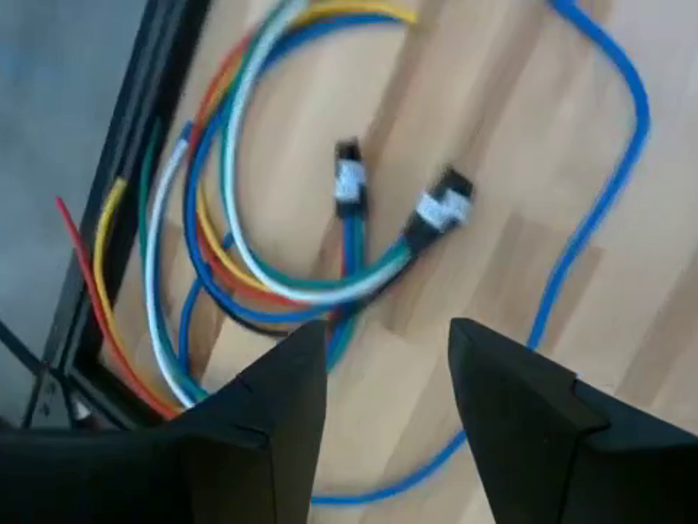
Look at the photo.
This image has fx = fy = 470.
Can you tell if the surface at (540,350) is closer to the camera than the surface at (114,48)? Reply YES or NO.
YES.

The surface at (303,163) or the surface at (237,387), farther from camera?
Comparing the surface at (303,163) with the surface at (237,387), the object at greater depth is the surface at (303,163).

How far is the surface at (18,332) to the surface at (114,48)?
A straight line from the surface at (18,332) to the surface at (114,48) would be 1.068 m long.

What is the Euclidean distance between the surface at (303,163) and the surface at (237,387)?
Measured in 3D, the distance from the surface at (303,163) to the surface at (237,387) is 0.216 m.

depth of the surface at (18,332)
Along the camera's viewing axis, the surface at (18,332) is 1.685 m out.

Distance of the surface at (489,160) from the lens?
The distance from the camera to the surface at (489,160) is 0.231 m.

